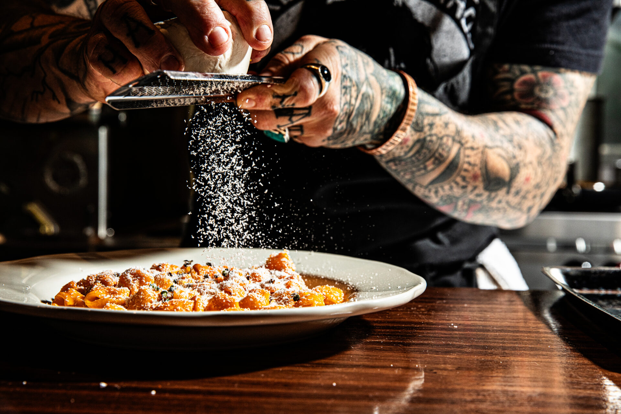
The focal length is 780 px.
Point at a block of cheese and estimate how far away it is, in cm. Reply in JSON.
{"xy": [203, 59], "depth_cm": 60.4}
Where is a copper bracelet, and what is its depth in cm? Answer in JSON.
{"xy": [403, 123], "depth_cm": 77.0}
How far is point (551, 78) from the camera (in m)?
0.922
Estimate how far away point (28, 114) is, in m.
0.846
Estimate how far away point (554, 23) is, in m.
0.918
